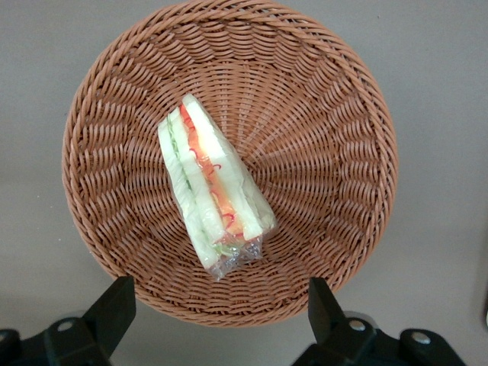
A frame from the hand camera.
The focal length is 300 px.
### Are you pointing at the sandwich located at (x=214, y=191) closely enough that the miss is under 2 centimetres?
no

### how much further does the gripper need to advance to be level with the sandwich located at (x=214, y=191)
No need to be exact. Don't use digits.
five centimetres

